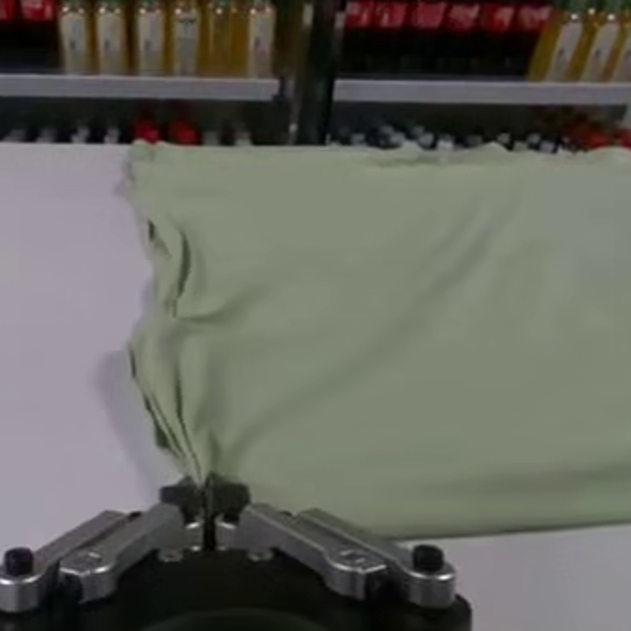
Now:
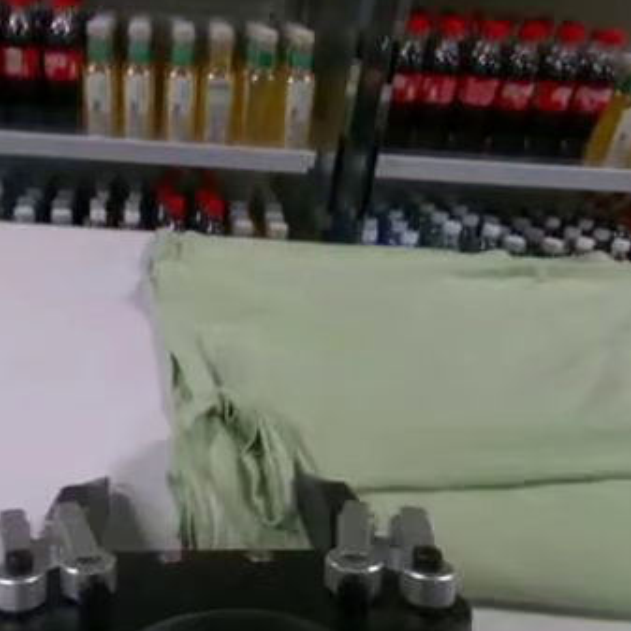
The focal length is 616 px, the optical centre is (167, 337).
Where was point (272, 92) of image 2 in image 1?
[236, 24]
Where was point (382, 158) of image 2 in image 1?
[340, 82]
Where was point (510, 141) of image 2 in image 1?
[458, 61]
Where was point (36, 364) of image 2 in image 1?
[46, 237]
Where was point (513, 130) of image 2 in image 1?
[461, 50]
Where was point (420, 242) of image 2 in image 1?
hidden
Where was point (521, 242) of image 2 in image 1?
hidden
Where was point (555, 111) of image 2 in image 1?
[499, 31]
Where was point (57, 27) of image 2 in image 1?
out of view
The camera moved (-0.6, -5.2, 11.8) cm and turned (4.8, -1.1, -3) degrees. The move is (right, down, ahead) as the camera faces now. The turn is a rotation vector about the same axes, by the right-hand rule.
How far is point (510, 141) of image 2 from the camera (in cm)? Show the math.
Match in image 1: (458, 61)
Lens distortion: small
Corrected for the turn = (458, 61) rotated by (-4.8, 1.1, 3) degrees = (475, 134)
Disparity in x = 475 - 510 = -35 px
Pixels from centre = 475 - 167 = 308 px
Depth = (focal length * move right - pixels from centre * move ahead) / disparity = (616 * (-0.6) - 308 * 11.8) / (-35) = (-369.6 - 3634.4) / (-35) = -4004 / (-35) = 114.4 cm
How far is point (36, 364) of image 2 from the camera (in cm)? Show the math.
Match in image 1: (46, 237)
Lens distortion: small
Corrected for the turn = (46, 237) rotated by (-4.8, 1.1, 3) degrees = (63, 284)
Disparity in y = 284 - 364 = -80 px
Pixels from centre = 284 - 337 = -53 px
Depth = (focal length * move down - pixels from centre * move ahead) / disparity = (616 * (-5.2) - (-53) * 11.8) / (-80) = (-3203.2 - (-625.4)) / (-80) = -2577.8 / (-80) = 32.2 cm
